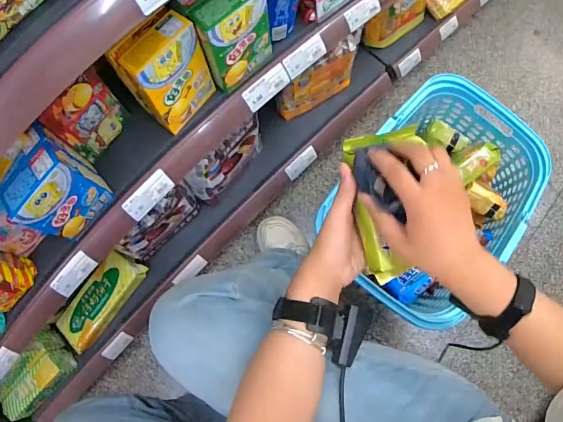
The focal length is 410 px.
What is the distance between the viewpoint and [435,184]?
0.347 meters

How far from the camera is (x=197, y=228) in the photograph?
0.816m

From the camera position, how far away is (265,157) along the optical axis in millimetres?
843

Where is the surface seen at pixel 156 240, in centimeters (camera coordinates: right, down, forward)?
(-23.8, 5.8, 75.5)

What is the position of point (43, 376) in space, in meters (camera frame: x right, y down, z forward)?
(-0.508, 0.346, 0.703)

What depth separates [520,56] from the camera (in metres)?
1.032

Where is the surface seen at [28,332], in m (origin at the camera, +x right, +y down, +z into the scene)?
(-0.412, 0.198, 0.547)

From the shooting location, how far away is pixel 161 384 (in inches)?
34.41

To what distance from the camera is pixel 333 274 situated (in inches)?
16.04

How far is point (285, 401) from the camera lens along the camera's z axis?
34.0cm

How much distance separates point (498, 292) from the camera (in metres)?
0.332

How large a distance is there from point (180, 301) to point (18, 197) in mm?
220

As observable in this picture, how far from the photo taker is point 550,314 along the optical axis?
0.310 metres
